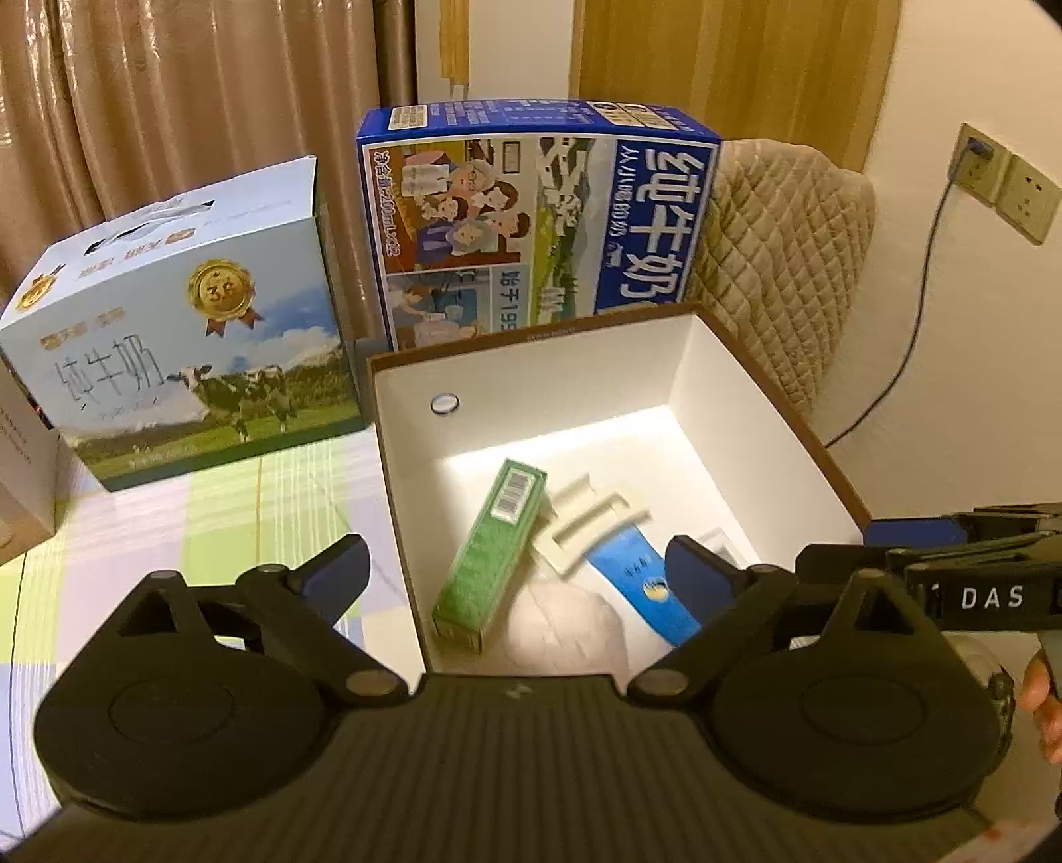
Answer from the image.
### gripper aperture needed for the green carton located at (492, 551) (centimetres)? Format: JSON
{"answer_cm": 3.2}

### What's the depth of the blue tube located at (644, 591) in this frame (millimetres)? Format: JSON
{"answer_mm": 313}

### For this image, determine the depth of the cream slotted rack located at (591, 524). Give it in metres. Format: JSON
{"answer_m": 0.327}

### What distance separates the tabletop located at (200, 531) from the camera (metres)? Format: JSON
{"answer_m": 0.333}

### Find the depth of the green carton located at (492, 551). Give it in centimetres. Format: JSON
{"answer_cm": 28.0}

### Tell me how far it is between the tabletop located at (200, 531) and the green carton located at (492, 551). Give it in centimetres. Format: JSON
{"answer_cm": 24.8}

